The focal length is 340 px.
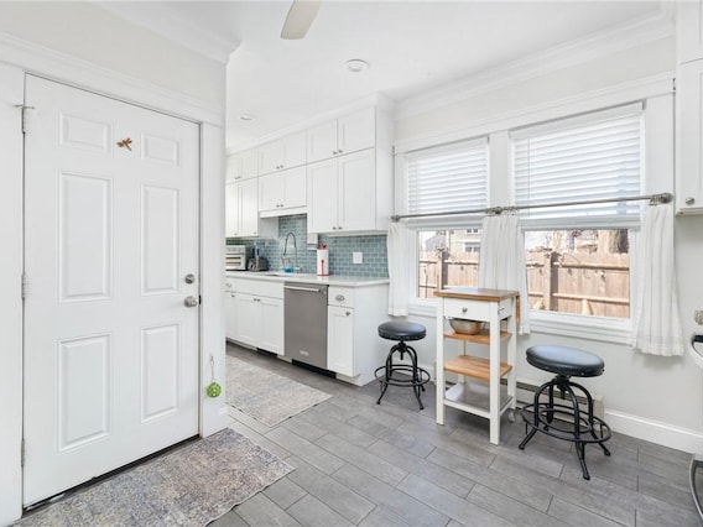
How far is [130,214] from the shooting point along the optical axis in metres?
1.94

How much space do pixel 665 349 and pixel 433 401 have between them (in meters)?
1.58

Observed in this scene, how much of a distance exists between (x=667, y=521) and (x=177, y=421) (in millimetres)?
2635

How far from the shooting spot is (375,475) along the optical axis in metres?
1.90

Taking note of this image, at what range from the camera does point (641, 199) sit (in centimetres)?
223

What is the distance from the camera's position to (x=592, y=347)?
96.9 inches

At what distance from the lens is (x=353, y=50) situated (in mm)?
2498

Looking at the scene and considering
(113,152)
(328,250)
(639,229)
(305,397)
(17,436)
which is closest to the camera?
(17,436)

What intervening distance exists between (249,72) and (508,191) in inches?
92.1

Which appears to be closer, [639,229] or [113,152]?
[113,152]

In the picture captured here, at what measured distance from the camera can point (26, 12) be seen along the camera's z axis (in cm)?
160

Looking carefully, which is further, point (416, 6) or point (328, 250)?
point (328, 250)

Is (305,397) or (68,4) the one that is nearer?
(68,4)

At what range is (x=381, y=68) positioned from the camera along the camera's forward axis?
276 cm

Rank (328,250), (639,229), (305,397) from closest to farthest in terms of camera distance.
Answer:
(639,229) < (305,397) < (328,250)

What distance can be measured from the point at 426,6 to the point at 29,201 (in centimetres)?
239

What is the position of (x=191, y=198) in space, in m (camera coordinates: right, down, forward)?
(-1.04, -0.42, 2.21)

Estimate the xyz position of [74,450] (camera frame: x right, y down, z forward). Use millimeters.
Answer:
(-1441, 976, 1767)

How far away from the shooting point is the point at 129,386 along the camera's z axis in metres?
1.95

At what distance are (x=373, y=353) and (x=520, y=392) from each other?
4.21 ft

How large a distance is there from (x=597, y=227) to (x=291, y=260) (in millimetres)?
3369

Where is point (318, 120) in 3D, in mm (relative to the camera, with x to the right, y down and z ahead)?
(-354, -1542, 3675)

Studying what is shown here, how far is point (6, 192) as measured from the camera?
154cm
